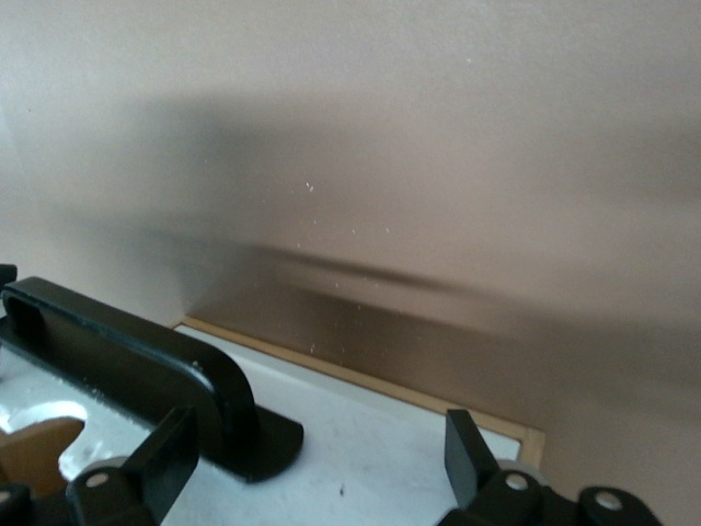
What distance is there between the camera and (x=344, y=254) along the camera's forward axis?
296 millimetres

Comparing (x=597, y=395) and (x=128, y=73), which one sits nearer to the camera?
(x=597, y=395)

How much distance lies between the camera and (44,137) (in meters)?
0.437

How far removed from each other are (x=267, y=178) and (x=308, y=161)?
0.132 ft

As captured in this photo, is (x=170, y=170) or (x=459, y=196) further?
(x=170, y=170)

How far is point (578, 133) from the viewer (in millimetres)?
194

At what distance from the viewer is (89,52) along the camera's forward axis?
13.85 inches

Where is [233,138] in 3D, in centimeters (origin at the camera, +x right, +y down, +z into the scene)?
(-8.7, -9.2, 30.7)

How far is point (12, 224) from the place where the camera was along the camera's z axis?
547mm

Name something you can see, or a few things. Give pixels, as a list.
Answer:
- handle (122,345)
- panel (362,439)

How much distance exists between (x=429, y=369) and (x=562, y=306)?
10.4 cm

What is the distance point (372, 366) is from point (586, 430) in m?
0.146

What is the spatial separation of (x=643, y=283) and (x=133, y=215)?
16.38 inches

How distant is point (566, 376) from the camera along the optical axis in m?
0.245

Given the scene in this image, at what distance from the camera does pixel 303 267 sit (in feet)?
1.056

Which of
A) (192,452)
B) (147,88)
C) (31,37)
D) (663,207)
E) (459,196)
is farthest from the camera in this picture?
(31,37)

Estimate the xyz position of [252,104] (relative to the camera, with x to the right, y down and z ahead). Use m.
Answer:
(-0.068, -0.108, 0.286)

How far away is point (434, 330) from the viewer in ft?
0.925
